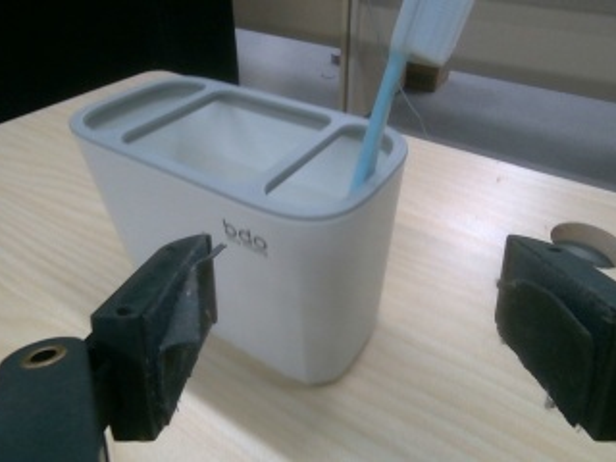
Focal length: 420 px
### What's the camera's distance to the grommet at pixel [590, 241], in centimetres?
29.5 cm

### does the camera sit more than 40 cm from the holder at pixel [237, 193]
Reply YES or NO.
NO

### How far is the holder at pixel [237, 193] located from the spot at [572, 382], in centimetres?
10.8 cm

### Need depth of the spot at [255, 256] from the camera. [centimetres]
15.7 cm

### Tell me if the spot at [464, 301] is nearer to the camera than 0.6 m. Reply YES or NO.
YES

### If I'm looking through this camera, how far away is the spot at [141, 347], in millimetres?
66 mm

